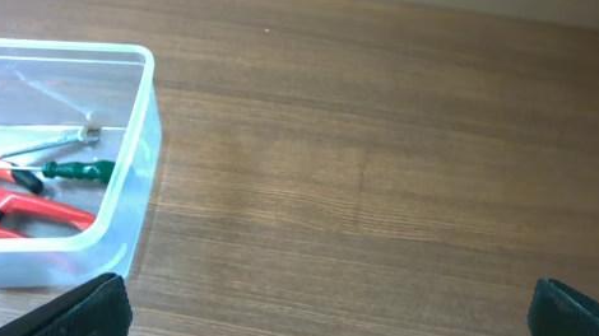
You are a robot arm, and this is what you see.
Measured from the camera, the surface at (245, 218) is 14.9 in away.
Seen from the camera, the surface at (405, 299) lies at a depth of 13.4 in.
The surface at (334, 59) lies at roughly 20.1 in from the camera.
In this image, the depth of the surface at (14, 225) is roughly 14.2 in.
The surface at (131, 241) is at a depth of 14.0 in.
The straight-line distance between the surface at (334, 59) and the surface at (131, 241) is 12.2 in.
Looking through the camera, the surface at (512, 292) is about 13.7 in away.
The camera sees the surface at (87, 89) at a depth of 15.2 in.
